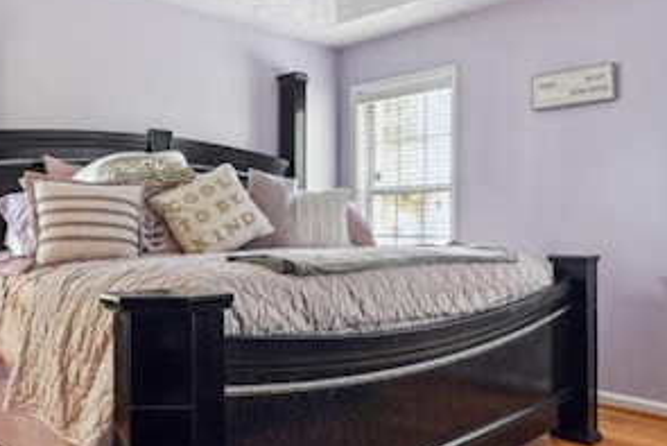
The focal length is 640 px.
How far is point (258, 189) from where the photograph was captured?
3.40 m

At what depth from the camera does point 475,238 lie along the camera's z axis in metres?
4.13

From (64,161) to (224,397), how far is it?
2.37 m

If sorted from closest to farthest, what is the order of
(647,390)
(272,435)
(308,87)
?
(272,435)
(647,390)
(308,87)

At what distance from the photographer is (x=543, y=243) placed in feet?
12.4

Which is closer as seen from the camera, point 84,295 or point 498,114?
point 84,295

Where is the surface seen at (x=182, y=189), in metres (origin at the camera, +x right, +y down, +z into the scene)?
(-0.69, -0.16, 3.10)

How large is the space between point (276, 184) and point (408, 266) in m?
1.41

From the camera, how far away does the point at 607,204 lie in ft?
11.3

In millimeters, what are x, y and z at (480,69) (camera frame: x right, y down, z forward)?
(969, -995, 4104)

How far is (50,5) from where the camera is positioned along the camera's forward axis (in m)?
3.67

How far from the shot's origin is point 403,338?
2.01 m

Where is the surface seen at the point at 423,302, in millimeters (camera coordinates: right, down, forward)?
(314, 268, 2140)

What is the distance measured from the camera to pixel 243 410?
5.31ft

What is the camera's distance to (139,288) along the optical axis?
1.85 meters

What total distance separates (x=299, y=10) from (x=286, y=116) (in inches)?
28.8

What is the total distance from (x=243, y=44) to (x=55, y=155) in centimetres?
155

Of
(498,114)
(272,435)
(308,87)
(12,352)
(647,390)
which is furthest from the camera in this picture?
(308,87)

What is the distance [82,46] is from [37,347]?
218cm

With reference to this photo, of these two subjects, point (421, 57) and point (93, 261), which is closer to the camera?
point (93, 261)

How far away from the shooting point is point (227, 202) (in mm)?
3093

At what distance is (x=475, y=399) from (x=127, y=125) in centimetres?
265

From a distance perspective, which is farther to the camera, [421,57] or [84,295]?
[421,57]
